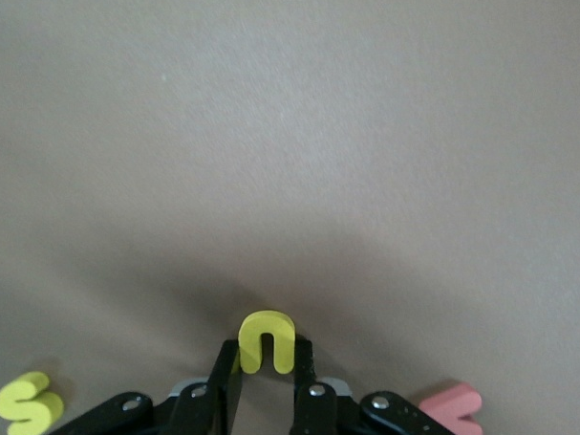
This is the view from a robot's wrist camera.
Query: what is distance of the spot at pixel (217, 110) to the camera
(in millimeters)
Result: Approx. 150 millimeters.
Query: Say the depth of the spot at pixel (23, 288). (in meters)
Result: Approx. 0.155 meters.
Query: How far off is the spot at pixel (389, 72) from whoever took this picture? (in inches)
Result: Approx. 5.9 inches.
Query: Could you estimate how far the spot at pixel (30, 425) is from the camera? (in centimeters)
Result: Approx. 15.1 centimeters.
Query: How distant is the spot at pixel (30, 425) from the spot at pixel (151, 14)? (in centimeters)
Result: Approx. 17.5 centimeters.
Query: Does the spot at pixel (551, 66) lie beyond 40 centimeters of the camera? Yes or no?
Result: No.
